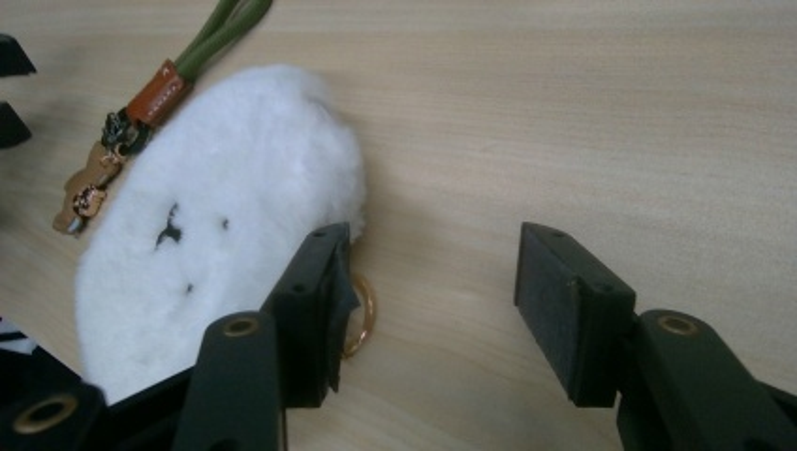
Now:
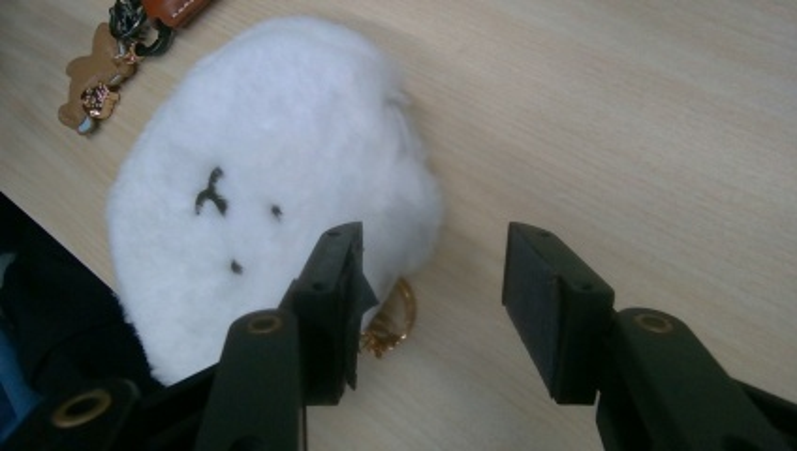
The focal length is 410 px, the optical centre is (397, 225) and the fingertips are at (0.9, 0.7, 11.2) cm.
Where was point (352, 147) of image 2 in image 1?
[282, 137]
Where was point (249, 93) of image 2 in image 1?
[197, 129]
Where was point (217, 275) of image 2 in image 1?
[170, 301]
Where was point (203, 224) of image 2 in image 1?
[160, 258]
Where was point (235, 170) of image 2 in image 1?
[187, 196]
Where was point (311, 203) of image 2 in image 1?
[251, 199]
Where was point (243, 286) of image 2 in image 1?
[193, 302]
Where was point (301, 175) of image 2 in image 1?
[242, 179]
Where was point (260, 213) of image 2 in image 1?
[209, 228]
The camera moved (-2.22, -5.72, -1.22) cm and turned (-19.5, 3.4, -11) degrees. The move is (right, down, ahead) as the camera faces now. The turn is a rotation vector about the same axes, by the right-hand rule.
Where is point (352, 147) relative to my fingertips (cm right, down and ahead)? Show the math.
Same point in image 1: (282, 137)
Lens distortion: small
With the camera's turn undone = (282, 137) rotated by (19.5, -3.4, 11) degrees = (272, -59)
Shift in y = -59 - 147 = -206 px
Pixels from centre = -59 - 225 = -284 px
Depth = (focal length * move down - pixels from centre * move ahead) / shift = (410 * (-5.72) - (-284) * (-1.22)) / (-206) = (-2345.2 - 346.48) / (-206) = -2691.68 / (-206) = 13.1 cm
Right of the camera = (x - centre x) * depth / focal length = (352 - 397) * 13.1 / 410 = -1.4 cm
Down from the camera = (y - centre y) * depth / focal length = (147 - 225) * 13.1 / 410 = -2.5 cm
From the fingertips = (right, down, depth) - fingertips = (-1.4, -2.5, 13.1) - (0.9, 0.7, 11.2) = (-2.3, -3.2, 1.9) cm
Between the fingers? no
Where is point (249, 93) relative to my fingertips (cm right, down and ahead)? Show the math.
Same point in image 1: (197, 129)
Lens distortion: small
With the camera's turn undone = (197, 129) rotated by (19.5, -3.4, 11) degrees = (168, -95)
Shift in y = -95 - 93 = -188 px
Pixels from centre = -95 - 225 = -320 px
Depth = (focal length * move down - pixels from centre * move ahead) / shift = (410 * (-5.72) - (-320) * (-1.22)) / (-188) = (-2345.2 - 390.4) / (-188) = -2735.6 / (-188) = 14.6 cm
Right of the camera = (x - centre x) * depth / focal length = (249 - 397) * 14.6 / 410 = -5.3 cm
Down from the camera = (y - centre y) * depth / focal length = (93 - 225) * 14.6 / 410 = -4.7 cm
From the fingertips = (right, down, depth) - fingertips = (-5.3, -4.7, 14.6) - (0.9, 0.7, 11.2) = (-6.2, -5.4, 3.4) cm
Between the fingers? no
